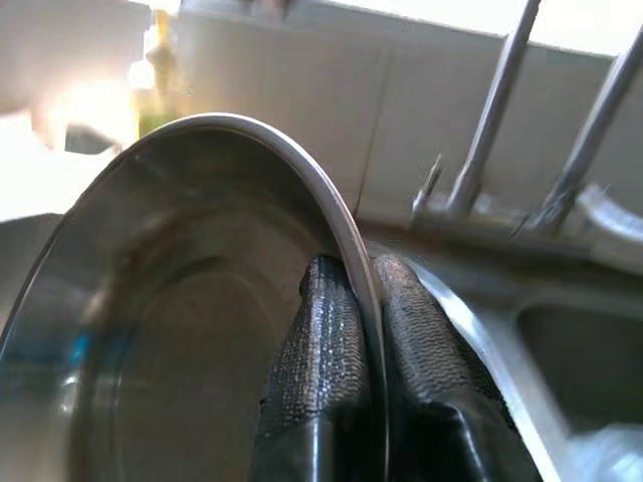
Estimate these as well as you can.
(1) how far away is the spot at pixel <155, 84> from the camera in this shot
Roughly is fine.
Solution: 38 cm
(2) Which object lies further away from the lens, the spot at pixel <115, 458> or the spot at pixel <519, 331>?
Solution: the spot at pixel <519, 331>
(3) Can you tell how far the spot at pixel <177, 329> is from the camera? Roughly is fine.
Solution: 17 cm
